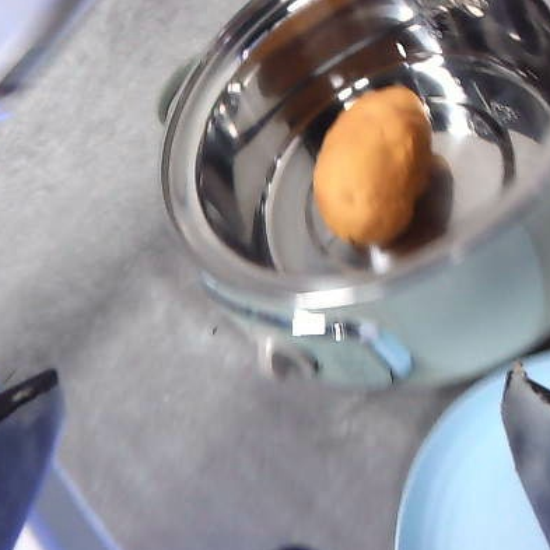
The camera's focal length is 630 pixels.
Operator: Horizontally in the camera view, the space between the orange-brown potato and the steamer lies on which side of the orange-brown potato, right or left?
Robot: Right
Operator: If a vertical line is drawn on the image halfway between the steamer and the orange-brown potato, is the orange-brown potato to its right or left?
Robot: Left
